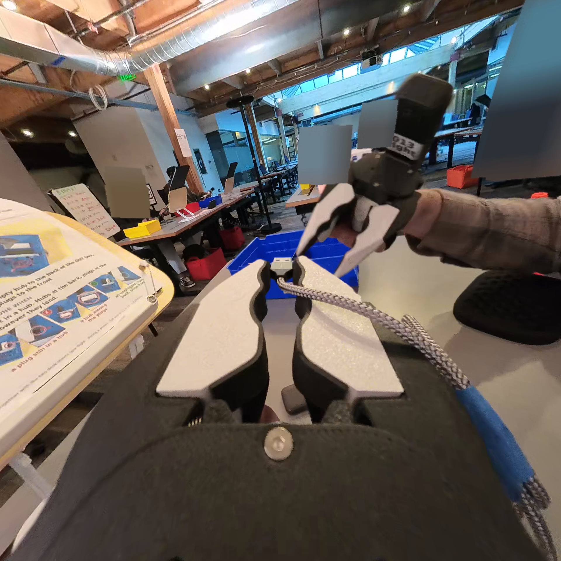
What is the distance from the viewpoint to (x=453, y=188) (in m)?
3.91

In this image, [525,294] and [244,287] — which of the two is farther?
[525,294]

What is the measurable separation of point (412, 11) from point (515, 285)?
753.6 cm

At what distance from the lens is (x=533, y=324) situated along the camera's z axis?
0.33m

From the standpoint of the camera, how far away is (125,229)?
255.9 centimetres

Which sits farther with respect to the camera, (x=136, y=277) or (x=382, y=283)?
(x=382, y=283)

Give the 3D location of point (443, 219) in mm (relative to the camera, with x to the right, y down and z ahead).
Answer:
(221, -82, 318)

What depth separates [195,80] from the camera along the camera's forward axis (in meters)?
3.81

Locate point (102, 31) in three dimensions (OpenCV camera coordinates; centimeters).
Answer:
(-257.6, -360.2, 339.9)

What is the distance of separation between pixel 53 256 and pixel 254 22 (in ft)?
14.91

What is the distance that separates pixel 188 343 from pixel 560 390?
410 mm

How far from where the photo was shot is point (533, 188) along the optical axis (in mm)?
2103

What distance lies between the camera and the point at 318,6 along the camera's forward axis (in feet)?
10.15

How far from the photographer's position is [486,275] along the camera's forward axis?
44.2 cm

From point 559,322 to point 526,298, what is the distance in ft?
0.18

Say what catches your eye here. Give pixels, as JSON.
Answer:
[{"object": "braided cable", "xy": [370, 316]}, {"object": "blue bin", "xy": [274, 253]}]

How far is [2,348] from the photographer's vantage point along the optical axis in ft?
0.69

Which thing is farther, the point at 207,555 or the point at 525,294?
the point at 525,294
